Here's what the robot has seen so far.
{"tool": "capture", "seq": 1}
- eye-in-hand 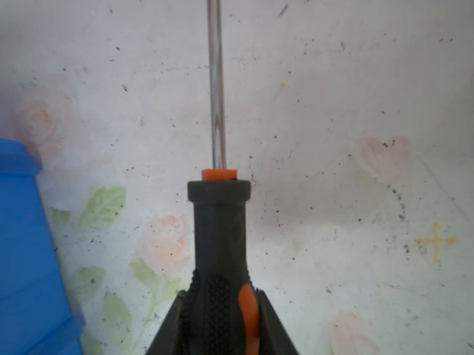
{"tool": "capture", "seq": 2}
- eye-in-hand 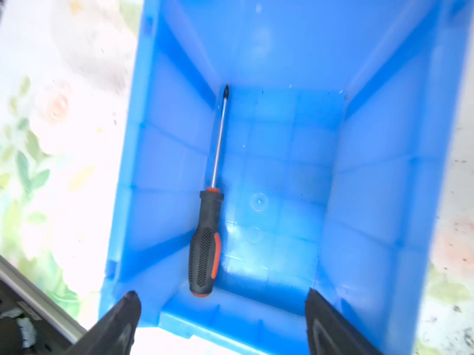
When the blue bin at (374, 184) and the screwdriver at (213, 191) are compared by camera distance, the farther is the screwdriver.
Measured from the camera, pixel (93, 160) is 9.8 in away.
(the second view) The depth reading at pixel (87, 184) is 9.8 in.
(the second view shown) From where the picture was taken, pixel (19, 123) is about 10.9 in away.
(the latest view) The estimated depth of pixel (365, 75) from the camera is 6.0 in.
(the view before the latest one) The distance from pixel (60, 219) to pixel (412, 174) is 10.9 in.
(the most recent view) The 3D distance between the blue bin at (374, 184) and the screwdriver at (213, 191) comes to 5.0 in.
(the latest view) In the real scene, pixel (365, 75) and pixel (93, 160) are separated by 11.8 in, point to point.
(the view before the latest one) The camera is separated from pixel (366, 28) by 5.8 in.
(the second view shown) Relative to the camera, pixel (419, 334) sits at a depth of 6.9 in.
